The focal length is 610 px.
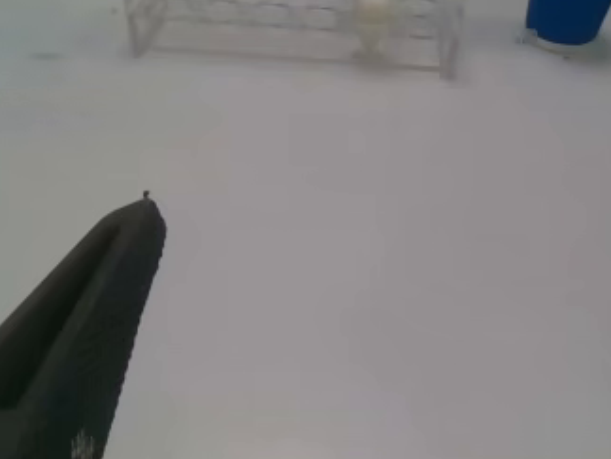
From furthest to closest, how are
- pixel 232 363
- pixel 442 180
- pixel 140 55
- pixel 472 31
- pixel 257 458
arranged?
pixel 472 31
pixel 140 55
pixel 442 180
pixel 232 363
pixel 257 458

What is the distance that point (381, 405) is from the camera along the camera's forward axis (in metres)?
0.249

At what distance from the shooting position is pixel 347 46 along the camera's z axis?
46.1 cm

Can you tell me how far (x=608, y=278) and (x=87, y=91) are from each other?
345 millimetres

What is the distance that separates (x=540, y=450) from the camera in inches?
9.17

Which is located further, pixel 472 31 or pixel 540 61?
pixel 472 31

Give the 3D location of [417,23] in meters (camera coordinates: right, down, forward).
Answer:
(0.084, -0.152, 0.454)

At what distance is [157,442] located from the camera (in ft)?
0.777

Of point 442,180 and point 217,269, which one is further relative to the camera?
point 442,180

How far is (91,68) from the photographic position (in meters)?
0.449

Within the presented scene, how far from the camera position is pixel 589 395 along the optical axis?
251 mm

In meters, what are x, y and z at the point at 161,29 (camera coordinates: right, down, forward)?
(-0.109, -0.152, 0.480)

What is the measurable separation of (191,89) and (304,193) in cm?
13.5

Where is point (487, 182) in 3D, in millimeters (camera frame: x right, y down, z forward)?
(108, -28, 357)

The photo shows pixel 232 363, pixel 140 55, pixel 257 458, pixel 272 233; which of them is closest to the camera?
pixel 257 458

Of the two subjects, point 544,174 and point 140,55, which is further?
point 140,55

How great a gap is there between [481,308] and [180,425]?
0.146 meters

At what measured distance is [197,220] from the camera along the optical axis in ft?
1.083

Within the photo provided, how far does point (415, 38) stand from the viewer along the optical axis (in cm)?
45.9

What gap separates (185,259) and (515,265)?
0.167m

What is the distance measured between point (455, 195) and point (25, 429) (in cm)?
30.5

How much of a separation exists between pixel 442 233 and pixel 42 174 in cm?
22.7

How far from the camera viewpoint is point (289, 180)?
0.356 metres
